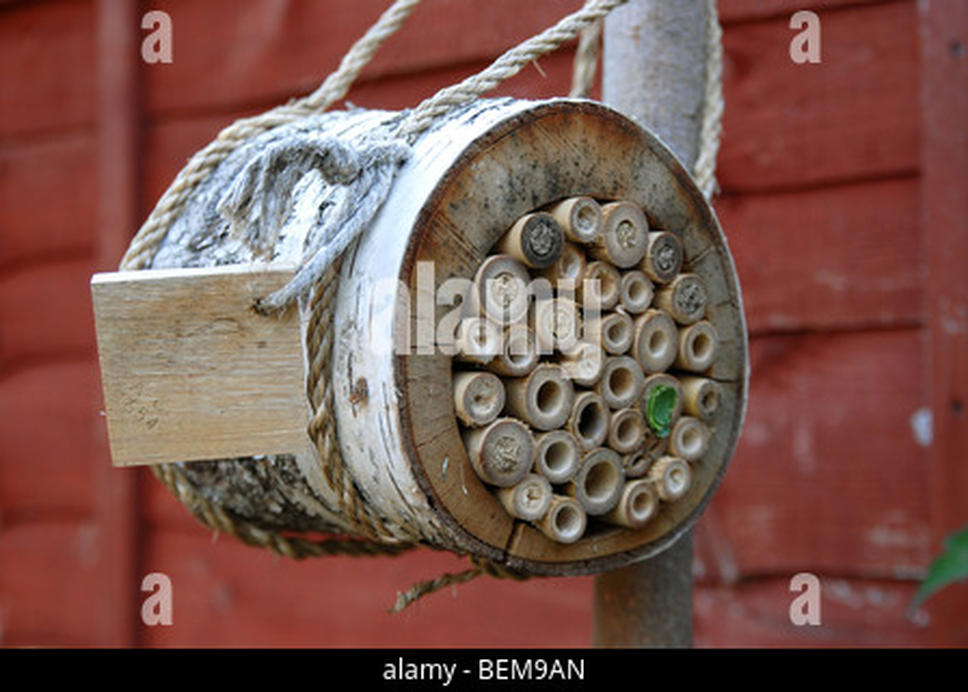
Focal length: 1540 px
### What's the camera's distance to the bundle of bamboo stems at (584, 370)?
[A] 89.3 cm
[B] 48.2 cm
B

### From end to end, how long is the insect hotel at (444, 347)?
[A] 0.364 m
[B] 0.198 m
B

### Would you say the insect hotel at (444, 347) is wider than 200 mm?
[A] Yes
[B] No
B

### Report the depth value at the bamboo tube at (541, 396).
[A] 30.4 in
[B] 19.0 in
B

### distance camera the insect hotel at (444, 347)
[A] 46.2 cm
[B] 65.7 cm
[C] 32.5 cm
A

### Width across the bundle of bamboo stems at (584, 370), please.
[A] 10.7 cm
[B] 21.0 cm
A

